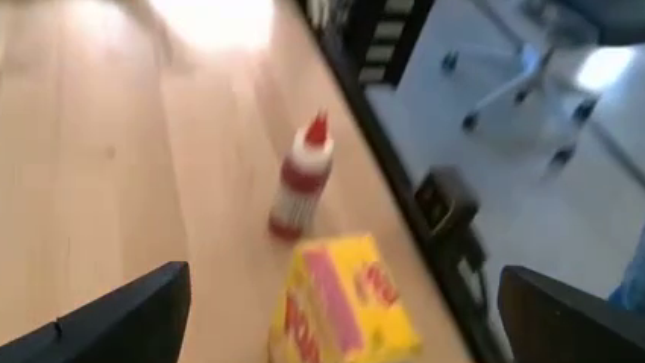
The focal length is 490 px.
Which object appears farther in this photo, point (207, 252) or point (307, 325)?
point (207, 252)

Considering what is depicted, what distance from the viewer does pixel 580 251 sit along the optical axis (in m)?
1.665

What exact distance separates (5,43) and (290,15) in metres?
0.324

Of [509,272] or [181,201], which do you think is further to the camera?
[181,201]

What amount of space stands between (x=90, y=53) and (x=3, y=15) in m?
0.107

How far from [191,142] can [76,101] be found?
4.50 inches

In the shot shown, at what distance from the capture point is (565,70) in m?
2.330

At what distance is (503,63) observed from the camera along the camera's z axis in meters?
2.239

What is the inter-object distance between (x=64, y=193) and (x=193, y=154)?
4.34 inches

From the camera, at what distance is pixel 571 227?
173.6cm

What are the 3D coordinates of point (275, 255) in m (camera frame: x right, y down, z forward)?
(-0.037, 0.058, 0.382)

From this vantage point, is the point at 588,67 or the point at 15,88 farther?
the point at 588,67

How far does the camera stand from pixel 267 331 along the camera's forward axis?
0.338m

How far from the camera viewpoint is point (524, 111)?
7.042 ft

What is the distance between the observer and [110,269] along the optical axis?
1.115ft

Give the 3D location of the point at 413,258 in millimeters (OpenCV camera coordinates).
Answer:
(76, 65, 415)

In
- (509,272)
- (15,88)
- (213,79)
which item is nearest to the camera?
(509,272)

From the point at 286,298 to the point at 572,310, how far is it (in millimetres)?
207

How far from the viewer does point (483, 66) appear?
2312 mm

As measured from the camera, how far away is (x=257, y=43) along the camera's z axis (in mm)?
570

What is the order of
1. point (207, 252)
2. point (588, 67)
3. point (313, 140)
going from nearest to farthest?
point (313, 140), point (207, 252), point (588, 67)

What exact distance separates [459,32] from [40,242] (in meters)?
2.452

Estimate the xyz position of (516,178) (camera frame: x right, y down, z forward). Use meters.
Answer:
(0.708, -0.009, 1.836)
